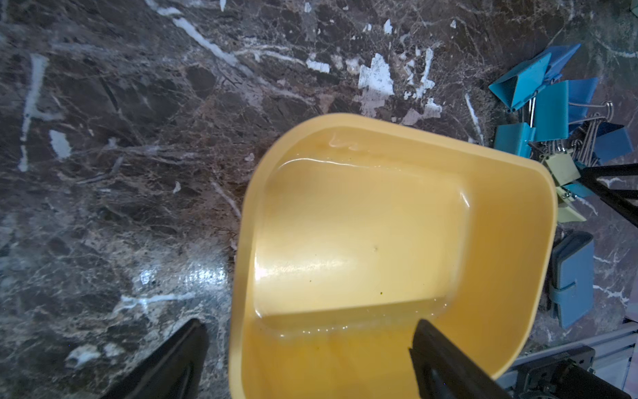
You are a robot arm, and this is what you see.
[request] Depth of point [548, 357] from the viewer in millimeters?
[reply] 355 millimeters
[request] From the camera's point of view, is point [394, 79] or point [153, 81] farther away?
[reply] point [394, 79]
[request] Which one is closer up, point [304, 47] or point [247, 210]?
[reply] point [247, 210]
